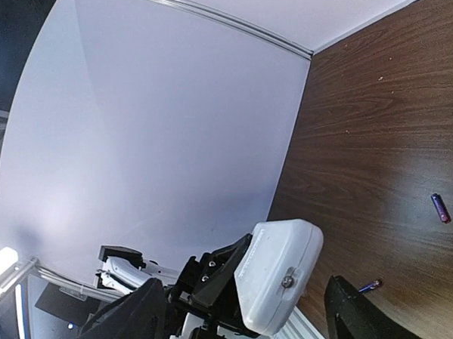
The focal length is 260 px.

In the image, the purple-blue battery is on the right.
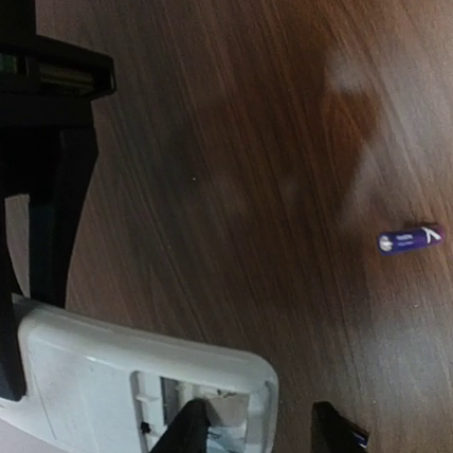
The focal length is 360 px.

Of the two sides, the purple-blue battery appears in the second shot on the right.
